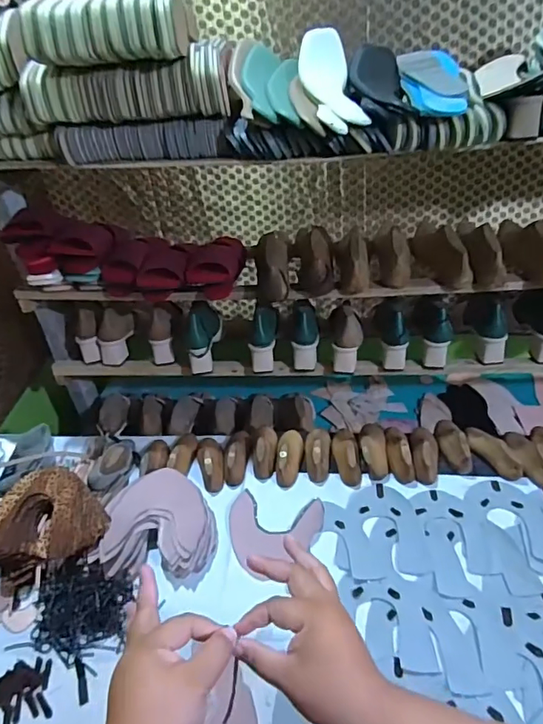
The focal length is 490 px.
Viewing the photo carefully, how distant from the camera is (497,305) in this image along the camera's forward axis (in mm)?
986

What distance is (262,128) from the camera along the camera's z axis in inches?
30.33

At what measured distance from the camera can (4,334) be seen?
49.44 inches

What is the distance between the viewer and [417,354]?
1061 mm

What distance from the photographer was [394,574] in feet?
2.559

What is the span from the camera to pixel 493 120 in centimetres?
73.8

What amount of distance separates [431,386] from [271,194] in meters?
0.677

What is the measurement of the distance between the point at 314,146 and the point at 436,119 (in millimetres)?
187

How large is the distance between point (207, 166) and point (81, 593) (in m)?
0.946

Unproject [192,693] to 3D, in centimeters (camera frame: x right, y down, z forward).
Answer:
(-5.8, 24.2, 36.0)

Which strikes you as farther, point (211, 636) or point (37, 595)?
point (37, 595)

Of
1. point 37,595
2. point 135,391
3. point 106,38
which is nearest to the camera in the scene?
point 106,38

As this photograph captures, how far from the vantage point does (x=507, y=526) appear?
0.827 meters

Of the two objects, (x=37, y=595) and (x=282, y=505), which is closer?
(x=37, y=595)

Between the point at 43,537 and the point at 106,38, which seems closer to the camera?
the point at 106,38

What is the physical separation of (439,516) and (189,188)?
36.89 inches

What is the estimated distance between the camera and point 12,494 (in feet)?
2.863

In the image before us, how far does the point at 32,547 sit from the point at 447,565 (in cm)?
67.7

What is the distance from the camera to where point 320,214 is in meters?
1.223

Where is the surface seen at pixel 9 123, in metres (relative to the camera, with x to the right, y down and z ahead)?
(-0.439, -0.401, 0.825)

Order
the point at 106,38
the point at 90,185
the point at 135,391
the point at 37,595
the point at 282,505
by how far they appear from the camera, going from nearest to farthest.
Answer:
the point at 106,38 → the point at 37,595 → the point at 282,505 → the point at 90,185 → the point at 135,391

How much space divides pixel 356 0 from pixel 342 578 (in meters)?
1.082

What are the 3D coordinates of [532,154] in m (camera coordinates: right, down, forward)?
(0.588, -0.468, 1.108)
